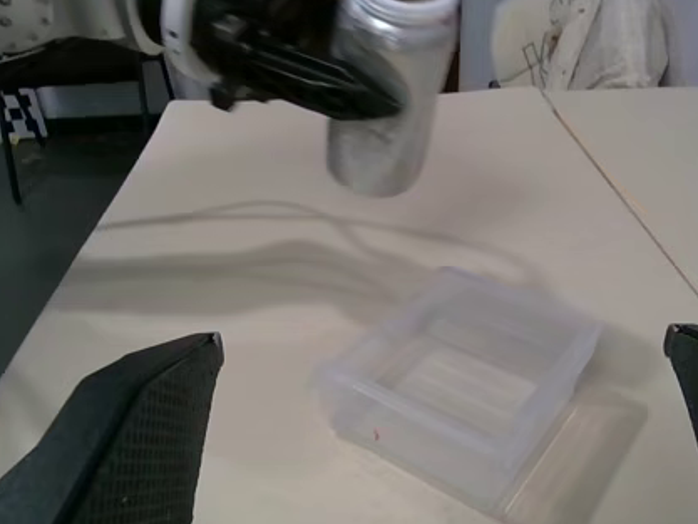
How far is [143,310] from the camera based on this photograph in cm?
40.5

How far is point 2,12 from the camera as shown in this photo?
1.087 ft

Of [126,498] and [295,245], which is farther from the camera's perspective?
[295,245]

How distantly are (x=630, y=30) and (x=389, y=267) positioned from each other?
0.908 meters

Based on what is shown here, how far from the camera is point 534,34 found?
1.367m

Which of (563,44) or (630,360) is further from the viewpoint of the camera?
(563,44)

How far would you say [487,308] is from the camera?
1.265 feet

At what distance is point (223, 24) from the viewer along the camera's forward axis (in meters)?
0.303

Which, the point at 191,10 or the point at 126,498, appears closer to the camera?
the point at 126,498

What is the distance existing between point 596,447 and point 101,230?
0.366m

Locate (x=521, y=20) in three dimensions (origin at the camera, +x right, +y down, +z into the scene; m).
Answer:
(0.365, -0.511, 1.395)

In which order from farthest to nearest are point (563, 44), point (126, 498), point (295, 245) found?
point (563, 44) → point (295, 245) → point (126, 498)

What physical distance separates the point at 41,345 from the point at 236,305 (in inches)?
4.35

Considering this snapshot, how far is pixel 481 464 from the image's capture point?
0.258 m

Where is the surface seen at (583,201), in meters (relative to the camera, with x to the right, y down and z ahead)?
(0.183, -0.048, 0.508)

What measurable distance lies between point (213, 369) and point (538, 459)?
235 millimetres

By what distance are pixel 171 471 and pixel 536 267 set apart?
37.8 cm

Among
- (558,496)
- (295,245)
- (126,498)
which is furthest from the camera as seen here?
(295,245)

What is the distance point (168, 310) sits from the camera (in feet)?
1.325

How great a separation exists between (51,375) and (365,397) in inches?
7.41

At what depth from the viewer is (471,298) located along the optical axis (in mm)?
394

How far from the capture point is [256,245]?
1.509 ft

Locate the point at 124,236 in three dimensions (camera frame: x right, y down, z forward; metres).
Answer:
(-0.158, -0.018, 0.479)
